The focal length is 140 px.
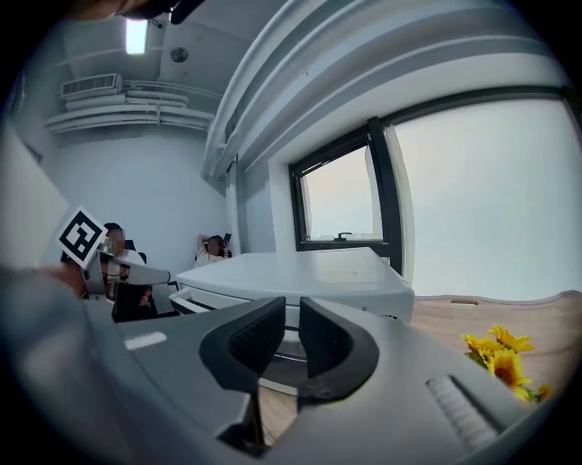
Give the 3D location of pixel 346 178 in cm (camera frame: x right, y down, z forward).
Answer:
(41.5, -41.2, 102.9)

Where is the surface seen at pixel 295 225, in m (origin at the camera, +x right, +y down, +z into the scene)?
(0.008, -0.041, 1.412)

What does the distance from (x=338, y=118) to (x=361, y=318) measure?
1070mm

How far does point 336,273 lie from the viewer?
0.197 metres

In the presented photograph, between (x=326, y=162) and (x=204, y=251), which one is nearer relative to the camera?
(x=326, y=162)

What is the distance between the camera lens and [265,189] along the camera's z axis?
4.370 feet

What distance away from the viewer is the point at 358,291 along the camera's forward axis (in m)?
0.133

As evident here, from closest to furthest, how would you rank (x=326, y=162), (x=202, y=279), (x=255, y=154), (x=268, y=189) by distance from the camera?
1. (x=202, y=279)
2. (x=326, y=162)
3. (x=268, y=189)
4. (x=255, y=154)

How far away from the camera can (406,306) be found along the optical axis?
111 millimetres

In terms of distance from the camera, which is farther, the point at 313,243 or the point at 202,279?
the point at 313,243

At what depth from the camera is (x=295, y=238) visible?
4.626 feet

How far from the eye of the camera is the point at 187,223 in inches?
61.98

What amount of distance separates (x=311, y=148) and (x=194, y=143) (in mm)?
1837

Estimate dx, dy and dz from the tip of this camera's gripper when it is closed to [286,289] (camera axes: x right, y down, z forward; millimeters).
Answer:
(-2, 23, 59)

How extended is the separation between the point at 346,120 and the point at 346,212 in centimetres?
69.1

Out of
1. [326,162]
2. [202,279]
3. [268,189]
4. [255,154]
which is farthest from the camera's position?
[255,154]

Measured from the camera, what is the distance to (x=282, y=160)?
129.4 cm

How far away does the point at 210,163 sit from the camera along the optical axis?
4.686 feet

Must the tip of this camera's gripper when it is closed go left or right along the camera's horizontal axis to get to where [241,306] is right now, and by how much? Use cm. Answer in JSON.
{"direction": "left", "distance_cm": 2.8}

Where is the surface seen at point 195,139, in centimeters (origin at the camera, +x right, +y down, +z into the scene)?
(-151.3, -139.2, 162.0)

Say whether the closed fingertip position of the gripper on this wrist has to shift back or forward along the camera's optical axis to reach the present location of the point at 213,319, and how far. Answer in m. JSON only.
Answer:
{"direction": "back", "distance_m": 0.045}

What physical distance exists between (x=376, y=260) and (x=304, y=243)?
114.2cm

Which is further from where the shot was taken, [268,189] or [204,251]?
[204,251]

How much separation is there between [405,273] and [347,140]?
3.406ft

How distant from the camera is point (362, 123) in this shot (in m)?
0.780

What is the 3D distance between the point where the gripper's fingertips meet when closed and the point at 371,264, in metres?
0.171

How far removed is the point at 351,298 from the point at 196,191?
7.221 feet
